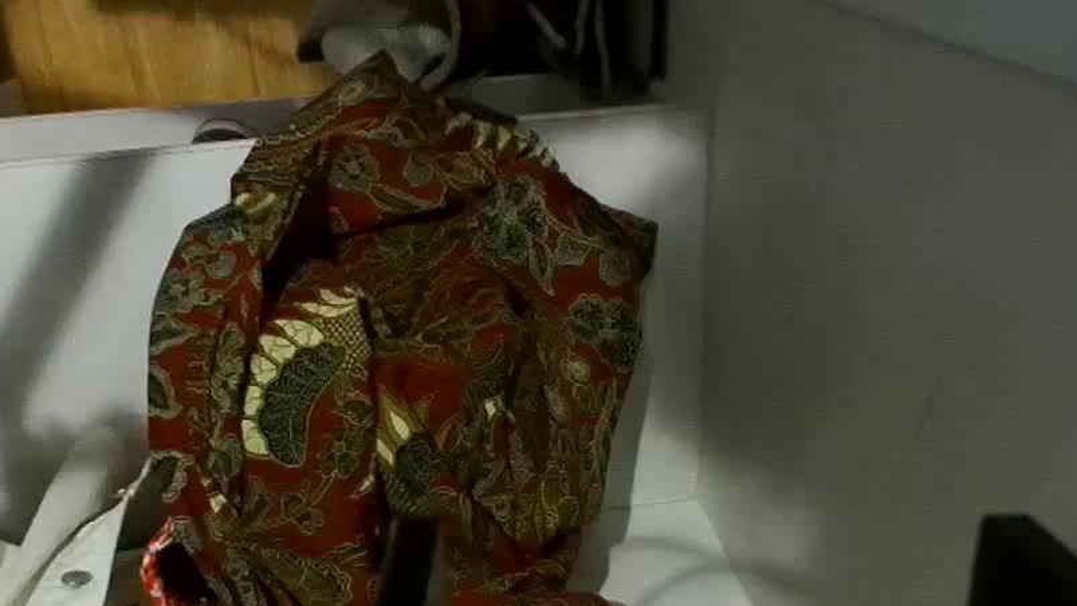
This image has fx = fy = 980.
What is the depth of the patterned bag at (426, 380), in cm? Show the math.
Actual size ≈ 32.9 cm
Edges: (151, 349), (619, 403)
Size in the image = sqrt((619 - 151)^2 + (403 - 349)^2) = 471 px
Distance = focal length * actual size / size in the image = 980 * 32.9 / 471 = 68.5 cm
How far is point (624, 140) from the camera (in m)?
0.81
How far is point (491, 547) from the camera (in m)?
0.63
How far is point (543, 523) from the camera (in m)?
0.66
